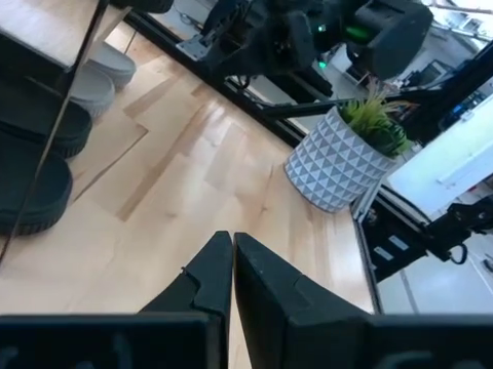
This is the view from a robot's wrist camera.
Which side border of the image, right or left, has less space between it and the potted green plant?
Right
With the gripper at the image centre, which of its sides is less likely to bump the potted green plant, right or left?
Left
